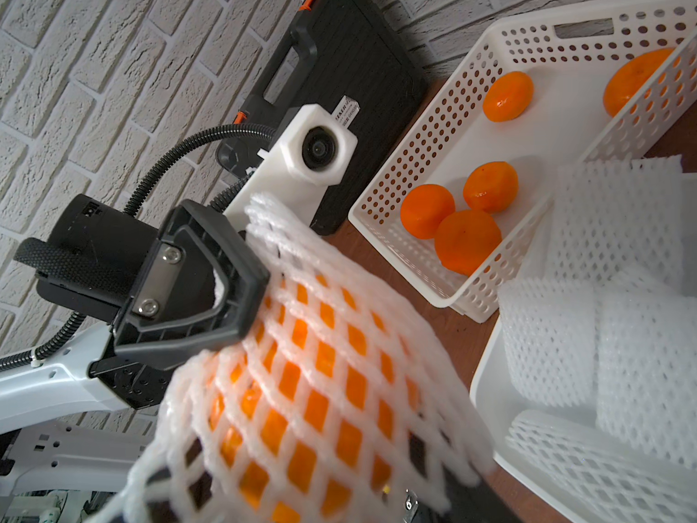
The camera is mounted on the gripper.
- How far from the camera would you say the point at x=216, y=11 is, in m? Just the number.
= 0.54
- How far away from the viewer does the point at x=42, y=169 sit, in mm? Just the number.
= 456
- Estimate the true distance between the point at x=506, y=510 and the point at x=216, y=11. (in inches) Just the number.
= 29
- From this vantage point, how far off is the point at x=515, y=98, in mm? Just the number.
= 432
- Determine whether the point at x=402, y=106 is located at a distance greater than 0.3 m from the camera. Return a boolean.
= True
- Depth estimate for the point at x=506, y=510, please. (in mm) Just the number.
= 65
